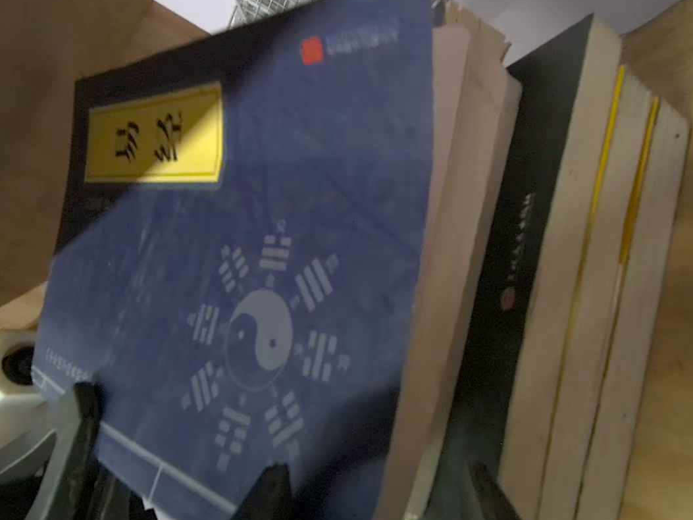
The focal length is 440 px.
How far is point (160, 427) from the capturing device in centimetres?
12.3

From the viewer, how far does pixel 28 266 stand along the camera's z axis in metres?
0.25

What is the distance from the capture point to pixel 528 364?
10.9cm

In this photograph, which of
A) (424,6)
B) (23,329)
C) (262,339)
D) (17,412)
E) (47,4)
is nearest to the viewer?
(424,6)

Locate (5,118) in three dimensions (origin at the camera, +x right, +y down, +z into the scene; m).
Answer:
(-0.128, -0.051, 0.174)

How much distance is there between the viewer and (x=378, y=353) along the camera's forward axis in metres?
0.09

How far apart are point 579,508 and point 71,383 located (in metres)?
0.16

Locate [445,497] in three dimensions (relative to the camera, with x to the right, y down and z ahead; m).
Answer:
(0.027, 0.059, 0.119)

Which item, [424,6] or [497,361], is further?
[497,361]

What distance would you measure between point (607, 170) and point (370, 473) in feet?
0.33

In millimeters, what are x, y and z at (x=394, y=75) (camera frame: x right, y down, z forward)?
(10, -36, 89)

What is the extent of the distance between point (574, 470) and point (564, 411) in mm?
14

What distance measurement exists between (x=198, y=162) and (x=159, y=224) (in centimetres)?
2.4

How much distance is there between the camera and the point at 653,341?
0.12m

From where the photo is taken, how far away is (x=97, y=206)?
167 mm

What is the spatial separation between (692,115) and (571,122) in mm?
51

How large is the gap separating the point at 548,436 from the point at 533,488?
12mm

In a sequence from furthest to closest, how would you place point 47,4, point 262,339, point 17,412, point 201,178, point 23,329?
point 23,329 → point 17,412 → point 47,4 → point 201,178 → point 262,339

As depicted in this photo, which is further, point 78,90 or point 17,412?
point 17,412

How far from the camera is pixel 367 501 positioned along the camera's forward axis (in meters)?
0.08

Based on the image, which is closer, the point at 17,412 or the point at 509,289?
the point at 509,289

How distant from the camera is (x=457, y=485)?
4.60 inches

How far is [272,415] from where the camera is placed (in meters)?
0.10
